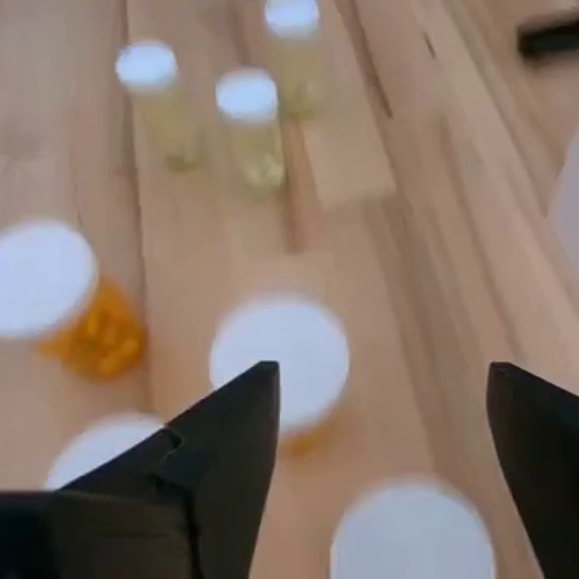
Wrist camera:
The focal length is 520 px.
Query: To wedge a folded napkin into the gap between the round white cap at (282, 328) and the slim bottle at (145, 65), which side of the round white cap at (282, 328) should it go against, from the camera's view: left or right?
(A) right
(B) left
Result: (B)
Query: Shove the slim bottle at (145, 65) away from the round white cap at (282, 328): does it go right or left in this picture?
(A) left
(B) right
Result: (A)
